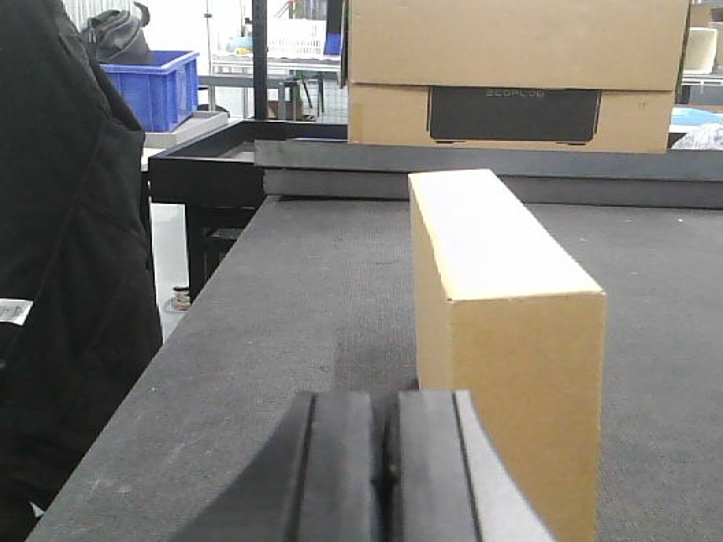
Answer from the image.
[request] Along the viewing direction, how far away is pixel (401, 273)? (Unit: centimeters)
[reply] Looks like 69.2 cm.
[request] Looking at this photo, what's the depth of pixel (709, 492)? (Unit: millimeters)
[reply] Its depth is about 374 mm.
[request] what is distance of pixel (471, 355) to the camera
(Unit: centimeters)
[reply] 23.5 cm, roughly.
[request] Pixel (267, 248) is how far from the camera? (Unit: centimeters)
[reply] Estimated at 76.9 cm.
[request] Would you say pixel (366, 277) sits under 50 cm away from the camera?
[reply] No.
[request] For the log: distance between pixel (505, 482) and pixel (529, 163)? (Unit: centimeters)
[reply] Best guess: 90.2 cm.
